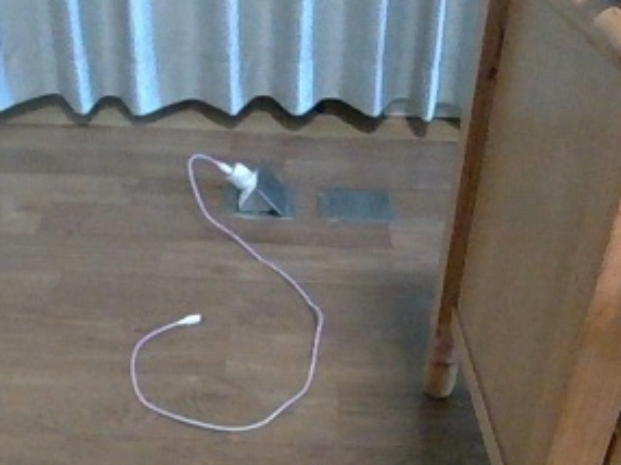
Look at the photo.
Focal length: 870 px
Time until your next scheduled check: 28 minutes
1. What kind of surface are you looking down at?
A brown wooden floor
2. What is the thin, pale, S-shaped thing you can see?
It's a charging cable with a white connector on its loose end.
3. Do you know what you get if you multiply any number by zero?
Multiplying any number by zero always gives zero.
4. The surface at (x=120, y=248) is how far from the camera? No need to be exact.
Approximately 1.3m
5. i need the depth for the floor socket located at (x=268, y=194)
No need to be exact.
Approximately 1.5m
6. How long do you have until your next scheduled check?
28 minutes
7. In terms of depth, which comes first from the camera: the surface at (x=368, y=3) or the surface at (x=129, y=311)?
The surface at (x=129, y=311)
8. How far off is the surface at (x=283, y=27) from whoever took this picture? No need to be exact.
Approximately 1.7m
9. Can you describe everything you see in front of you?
I see a pale pinkish-white charging cable curving across a brown wooden floor, with its white plug at an open metal floor outlet. A second metal plate sits beside the outlet, and light blue-grey curtains hang behind them. On the right is a piece of wooden furniture with a rounded leg.
